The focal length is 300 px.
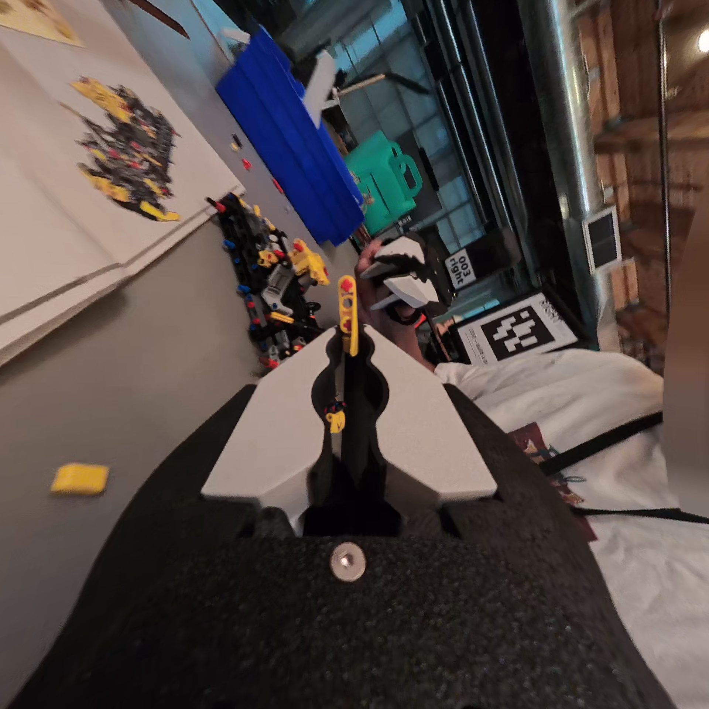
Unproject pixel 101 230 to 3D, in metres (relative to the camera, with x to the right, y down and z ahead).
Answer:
(-0.140, -0.069, 0.165)

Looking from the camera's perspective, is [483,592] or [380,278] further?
[380,278]

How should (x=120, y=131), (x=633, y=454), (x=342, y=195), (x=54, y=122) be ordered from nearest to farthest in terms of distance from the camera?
1. (x=54, y=122)
2. (x=120, y=131)
3. (x=633, y=454)
4. (x=342, y=195)

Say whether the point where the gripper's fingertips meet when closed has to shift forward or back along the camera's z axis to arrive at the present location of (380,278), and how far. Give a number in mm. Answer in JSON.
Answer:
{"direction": "forward", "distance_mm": 183}

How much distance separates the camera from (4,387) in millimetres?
108

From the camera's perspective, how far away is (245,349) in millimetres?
240

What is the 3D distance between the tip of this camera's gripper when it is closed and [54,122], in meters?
0.209

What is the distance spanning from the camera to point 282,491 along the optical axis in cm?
6.5

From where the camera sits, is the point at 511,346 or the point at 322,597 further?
the point at 511,346

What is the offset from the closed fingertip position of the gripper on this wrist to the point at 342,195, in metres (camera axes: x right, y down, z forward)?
(-0.021, -0.256, 0.355)

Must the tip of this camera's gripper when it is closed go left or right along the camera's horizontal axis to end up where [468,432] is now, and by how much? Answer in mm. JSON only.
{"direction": "right", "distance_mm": 30}

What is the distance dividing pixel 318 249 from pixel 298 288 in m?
0.303

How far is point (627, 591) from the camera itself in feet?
0.886

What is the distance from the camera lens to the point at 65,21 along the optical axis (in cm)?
21.6

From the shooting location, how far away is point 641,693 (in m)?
0.040

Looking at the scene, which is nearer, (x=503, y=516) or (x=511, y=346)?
(x=503, y=516)

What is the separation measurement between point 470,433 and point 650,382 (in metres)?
0.476

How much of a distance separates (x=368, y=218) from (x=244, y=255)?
1253 millimetres

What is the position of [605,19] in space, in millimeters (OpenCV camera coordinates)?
(2427, -3242, 2878)

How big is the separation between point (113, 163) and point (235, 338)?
0.446 feet

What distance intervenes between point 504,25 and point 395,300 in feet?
19.056

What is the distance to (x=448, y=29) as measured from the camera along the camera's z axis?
4601 millimetres

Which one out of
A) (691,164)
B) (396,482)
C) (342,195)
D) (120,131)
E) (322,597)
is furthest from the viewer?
(691,164)

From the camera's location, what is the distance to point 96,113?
0.669ft

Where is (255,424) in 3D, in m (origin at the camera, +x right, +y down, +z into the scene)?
(-0.027, 0.019, 0.080)

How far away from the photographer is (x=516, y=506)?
6.2 cm

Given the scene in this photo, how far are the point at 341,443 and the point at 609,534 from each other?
0.290 m
